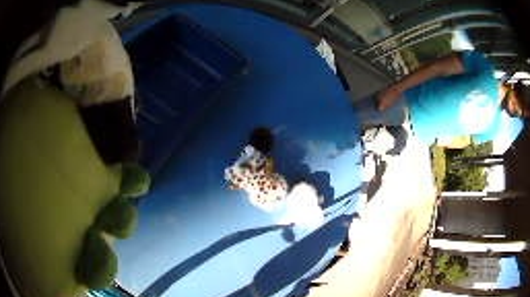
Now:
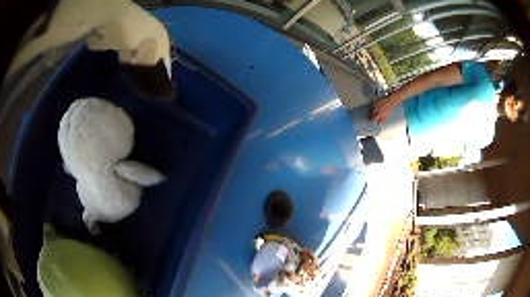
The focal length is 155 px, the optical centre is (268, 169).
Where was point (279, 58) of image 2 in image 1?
[283, 44]
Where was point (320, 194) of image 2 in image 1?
[303, 146]
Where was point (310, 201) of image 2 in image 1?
[292, 146]
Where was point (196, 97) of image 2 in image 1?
[215, 58]
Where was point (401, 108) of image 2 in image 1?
[403, 97]
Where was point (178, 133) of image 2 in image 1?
[202, 78]
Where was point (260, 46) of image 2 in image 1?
[268, 34]
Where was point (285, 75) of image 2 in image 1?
[286, 55]
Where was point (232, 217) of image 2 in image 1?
[225, 134]
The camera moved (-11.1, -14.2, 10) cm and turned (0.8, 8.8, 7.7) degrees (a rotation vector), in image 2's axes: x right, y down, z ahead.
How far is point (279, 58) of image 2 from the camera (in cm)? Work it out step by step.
Same point in image 1: (283, 44)
Lens distortion: too large to triangulate
Estimated depth ≈ 37.5 cm
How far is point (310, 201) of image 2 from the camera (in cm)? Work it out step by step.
Same point in image 1: (292, 146)
Lens distortion: small
Corrected for the turn = (292, 146) rotated by (-0.8, -8.8, -7.7) degrees = (265, 147)
Shift in y = 147 - 201 = -54 px
Pixels from centre = 147 - 169 = -22 px
Depth = (focal length × move down - pixels from centre × move ahead) / shift = (155 × (-14.2) - (-22) × 10) / (-54) = (-2201 - (-220)) / (-54) = -1981 / (-54) = 36.7 cm
